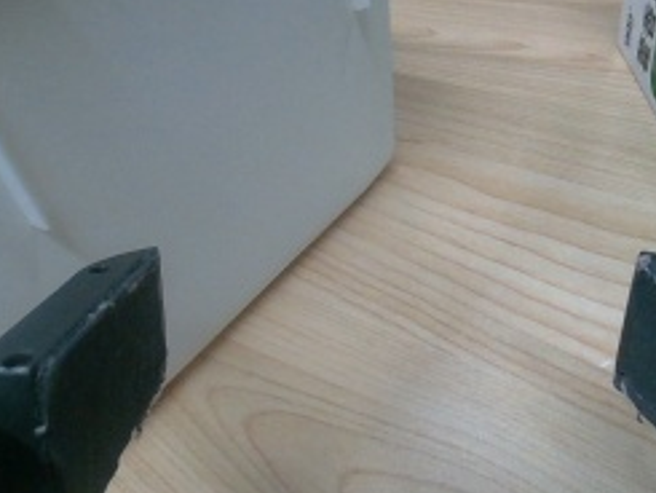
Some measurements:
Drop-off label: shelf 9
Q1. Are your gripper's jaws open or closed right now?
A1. They are open, with a wide gap between them.

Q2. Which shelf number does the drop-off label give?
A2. Shelf 9

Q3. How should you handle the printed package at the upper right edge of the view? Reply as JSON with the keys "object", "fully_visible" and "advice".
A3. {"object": "printed package", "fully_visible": false, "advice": "Move the camera to see the whole package first, then grip it gently by opposite sides to avoid crushing it."}

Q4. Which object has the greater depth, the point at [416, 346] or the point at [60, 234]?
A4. The point at [416, 346].

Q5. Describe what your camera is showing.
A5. A large pale grey or white object with smooth sides rests on a light wood-grain surface between and behind two dark, worn gripper jaws, with the corner of a printed package at the upper right.

